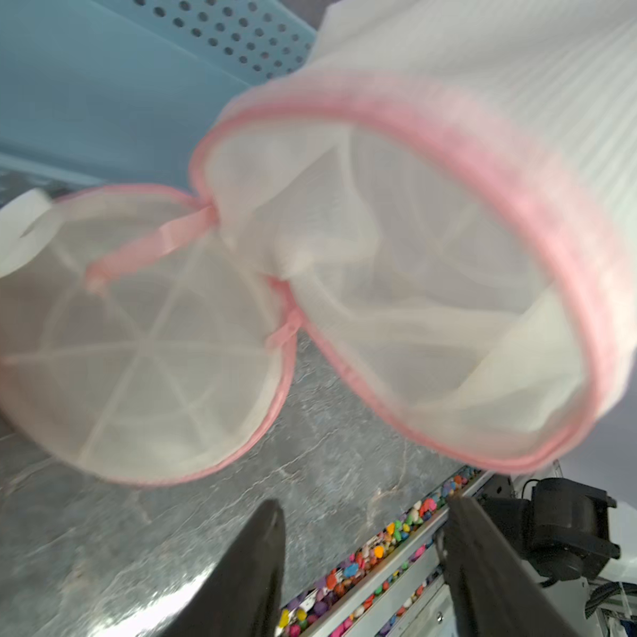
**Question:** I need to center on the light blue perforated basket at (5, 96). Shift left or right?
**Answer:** left

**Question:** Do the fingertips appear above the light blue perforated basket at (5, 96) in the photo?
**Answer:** no

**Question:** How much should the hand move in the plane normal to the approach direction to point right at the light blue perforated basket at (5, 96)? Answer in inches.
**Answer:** 8.9 to the left and 4.0 up

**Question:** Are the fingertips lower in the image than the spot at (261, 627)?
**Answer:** no

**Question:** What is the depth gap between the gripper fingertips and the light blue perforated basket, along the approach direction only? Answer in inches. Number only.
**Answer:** 7.8

